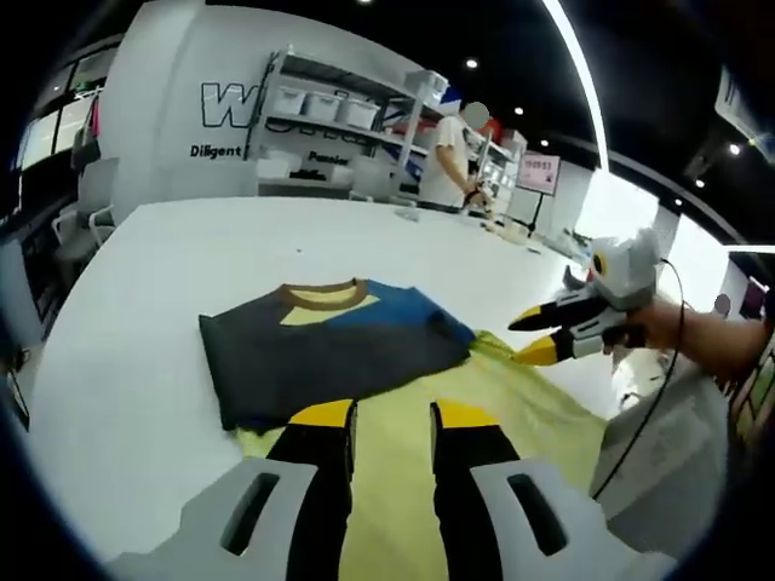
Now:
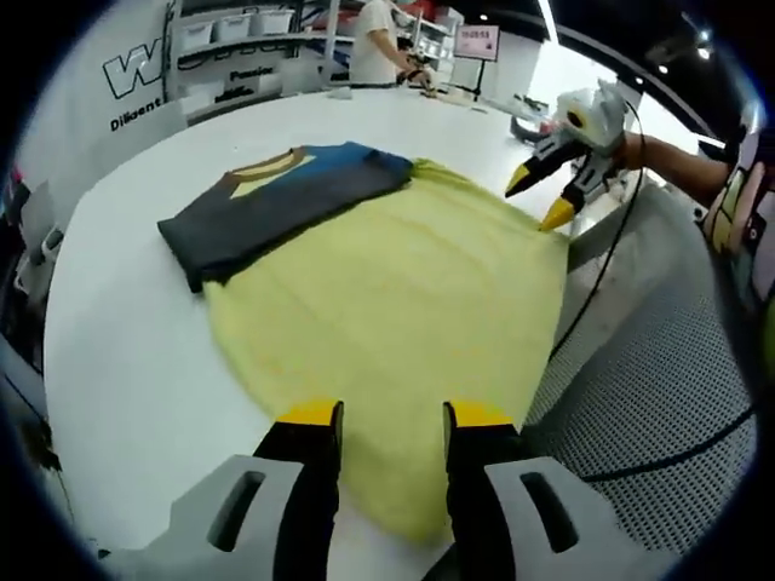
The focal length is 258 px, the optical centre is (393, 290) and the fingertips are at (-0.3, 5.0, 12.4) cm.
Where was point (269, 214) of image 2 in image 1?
[319, 366]
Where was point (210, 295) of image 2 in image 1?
[243, 444]
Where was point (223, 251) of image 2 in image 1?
[265, 400]
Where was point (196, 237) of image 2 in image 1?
[239, 366]
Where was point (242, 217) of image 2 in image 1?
[290, 358]
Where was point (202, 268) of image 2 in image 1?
[241, 418]
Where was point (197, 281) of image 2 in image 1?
[232, 422]
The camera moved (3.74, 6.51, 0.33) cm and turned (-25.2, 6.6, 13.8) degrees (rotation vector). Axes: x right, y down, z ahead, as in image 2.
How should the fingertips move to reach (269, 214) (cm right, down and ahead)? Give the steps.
Same point in image 1: (319, 366)
Lens distortion: too large to triangulate
Estimated depth ≈ 23.1 cm
Right of the camera ≈ -12.5 cm
Down from the camera ≈ -7.6 cm
From the fingertips = (right, down, depth) - fingertips = (-12.5, -7.6, 23.1) - (-0.3, 5.0, 12.4) = (-12.2, -12.6, 10.7) cm
If I closed now, would that point be between the fingertips? no
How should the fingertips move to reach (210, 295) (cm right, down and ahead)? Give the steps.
Same point in image 1: (243, 444)
Lens distortion: too large to triangulate
Estimated depth ≈ 16.3 cm
Right of the camera ≈ -14.2 cm
Down from the camera ≈ 0.4 cm
From the fingertips = (right, down, depth) - fingertips = (-14.2, 0.4, 16.3) - (-0.3, 5.0, 12.4) = (-13.9, -4.6, 3.9) cm
If I closed now, would that point be between the fingertips? no
